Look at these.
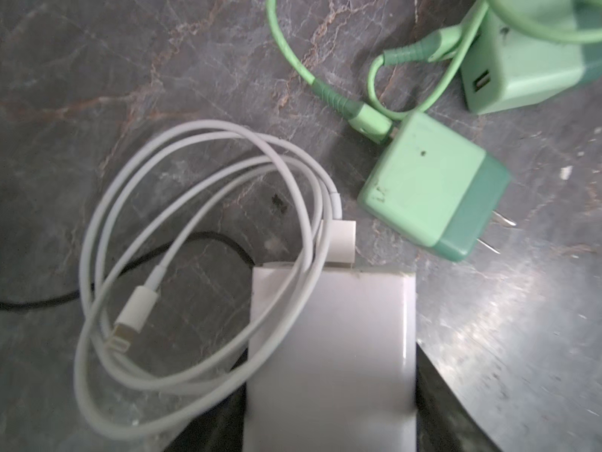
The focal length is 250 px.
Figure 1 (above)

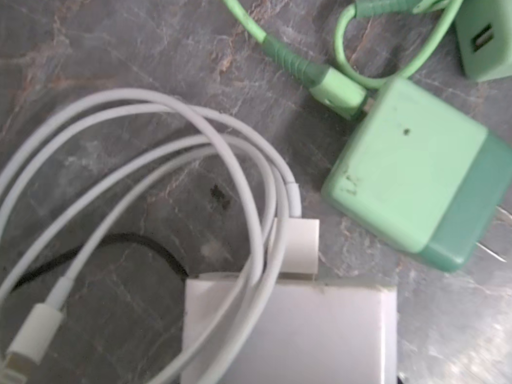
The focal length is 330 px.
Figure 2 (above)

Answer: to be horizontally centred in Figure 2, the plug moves left.
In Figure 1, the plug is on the right.
